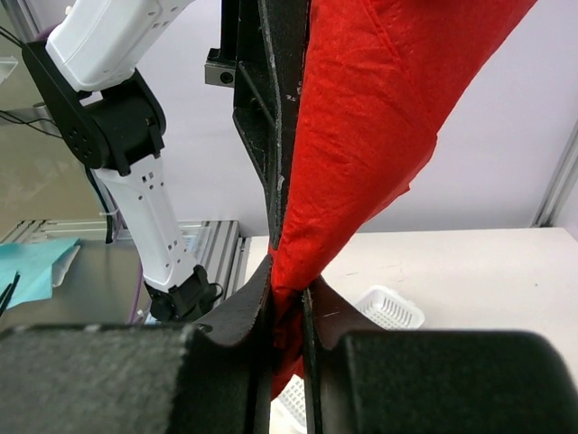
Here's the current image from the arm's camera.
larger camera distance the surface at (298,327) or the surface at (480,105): the surface at (480,105)
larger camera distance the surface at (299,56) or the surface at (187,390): the surface at (299,56)
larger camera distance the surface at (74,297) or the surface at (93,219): the surface at (93,219)
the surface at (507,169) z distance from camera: 0.757 metres
